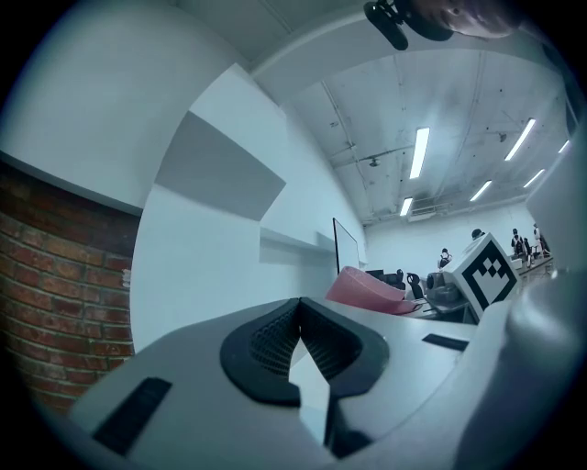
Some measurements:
How far does the spot at x=187, y=243 lie from the point of view of this shot? (in cm) Leave out the unit.
33
What's the length of the vector from the spot at x=363, y=221 to the spot at x=247, y=171? (in cm) Leave out the unit.
585
How far is the spot at x=187, y=243 to the spot at x=236, y=274? (in cm) Leave out the unit.
19
Of the spot at x=404, y=145 and the spot at x=236, y=274, which sits deeper in the scene?
spot at x=404, y=145
Find the distance between the spot at x=247, y=171 and the camera. (in cm) Leave out the unit.
41
I want to know how far the spot at x=390, y=133 is from the camera. (in cm) Leave out the unit.
175
